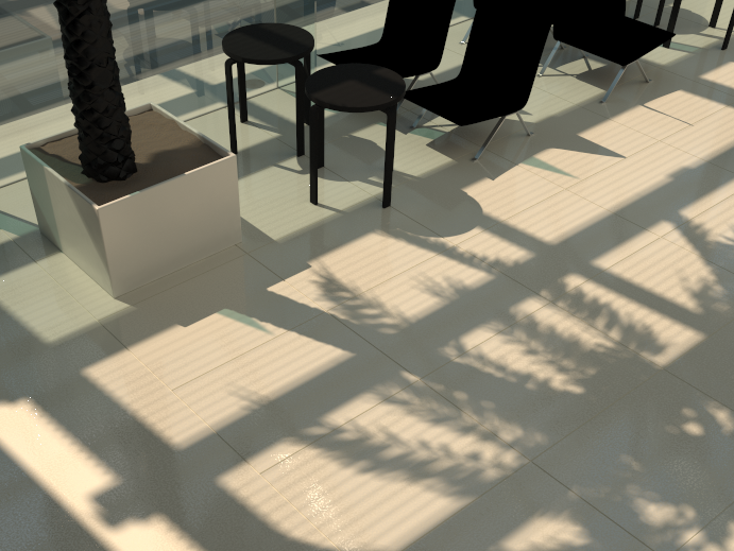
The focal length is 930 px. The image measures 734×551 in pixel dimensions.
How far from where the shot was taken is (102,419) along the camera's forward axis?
488cm

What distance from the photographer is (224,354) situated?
537cm

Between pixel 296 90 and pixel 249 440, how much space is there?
3.10 m

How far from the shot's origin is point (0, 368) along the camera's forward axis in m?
5.20

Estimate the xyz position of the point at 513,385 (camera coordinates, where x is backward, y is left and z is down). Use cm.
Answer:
(-522, -82, 62)

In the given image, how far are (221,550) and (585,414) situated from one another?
2121 millimetres

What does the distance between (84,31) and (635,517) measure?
386 cm

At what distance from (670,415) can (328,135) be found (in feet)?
12.1

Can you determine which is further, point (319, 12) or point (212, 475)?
point (319, 12)

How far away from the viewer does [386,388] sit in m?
5.18

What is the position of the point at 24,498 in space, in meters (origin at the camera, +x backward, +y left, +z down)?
(-4.41, 1.70, 1.10)

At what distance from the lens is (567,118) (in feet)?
26.0

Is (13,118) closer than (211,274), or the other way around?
(211,274)

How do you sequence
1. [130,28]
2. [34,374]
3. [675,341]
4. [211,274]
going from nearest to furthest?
[34,374] → [675,341] → [211,274] → [130,28]

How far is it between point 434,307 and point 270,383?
1218mm

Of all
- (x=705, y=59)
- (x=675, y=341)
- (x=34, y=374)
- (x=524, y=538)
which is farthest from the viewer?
(x=705, y=59)

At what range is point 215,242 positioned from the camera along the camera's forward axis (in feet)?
20.2

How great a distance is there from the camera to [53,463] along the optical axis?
15.1 feet

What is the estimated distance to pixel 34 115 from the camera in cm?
677

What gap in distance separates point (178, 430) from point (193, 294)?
122 centimetres

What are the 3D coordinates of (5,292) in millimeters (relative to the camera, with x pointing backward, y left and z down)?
(-5789, 2291, 103)

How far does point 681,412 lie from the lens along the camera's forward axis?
5.10 meters
